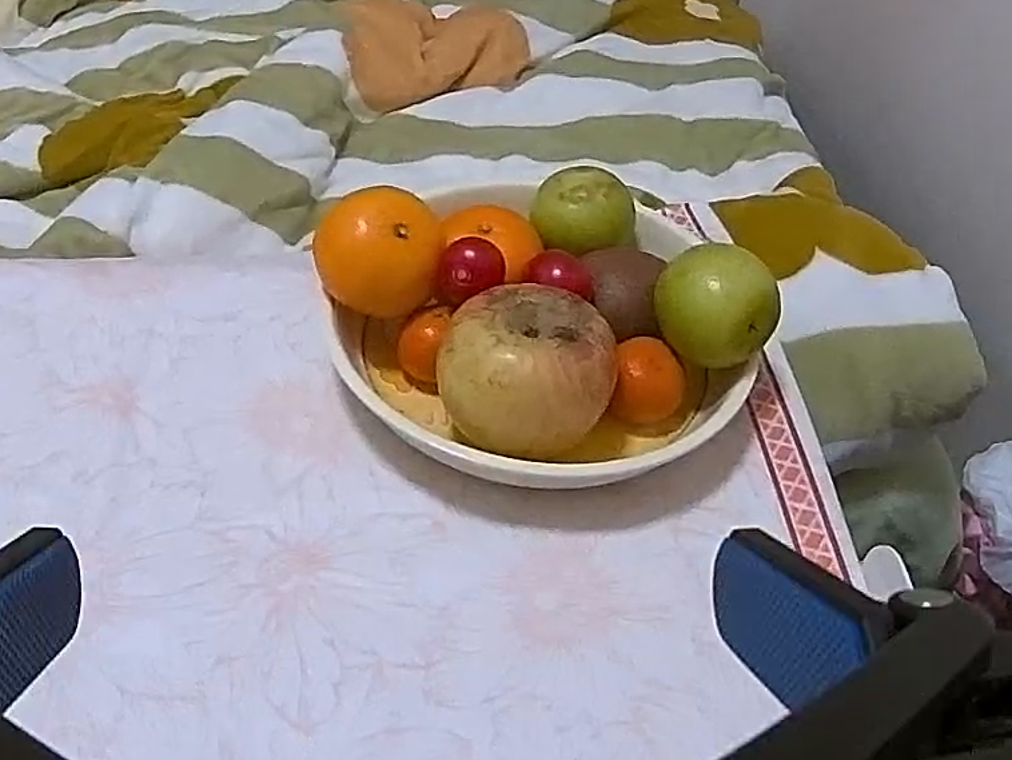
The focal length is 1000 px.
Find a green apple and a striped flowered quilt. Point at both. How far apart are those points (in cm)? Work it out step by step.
Green apple: pixel (720, 303), depth ~ 40.1 cm
Striped flowered quilt: pixel (75, 80), depth ~ 104.6 cm
Offset across the image ~ 54.0 cm
Depth offset = 104.6 - 40.1 = 64.5 cm
Distance = sqrt(offset across the image**2 + depth offset**2) = sqrt(54.0**2 + 64.5**2) = 84.1 cm
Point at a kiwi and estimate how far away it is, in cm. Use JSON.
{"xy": [624, 273], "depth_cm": 45.0}
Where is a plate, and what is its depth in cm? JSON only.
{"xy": [616, 453], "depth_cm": 41.3}
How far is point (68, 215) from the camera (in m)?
0.78
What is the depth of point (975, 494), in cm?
75.3
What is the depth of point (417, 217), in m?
0.43
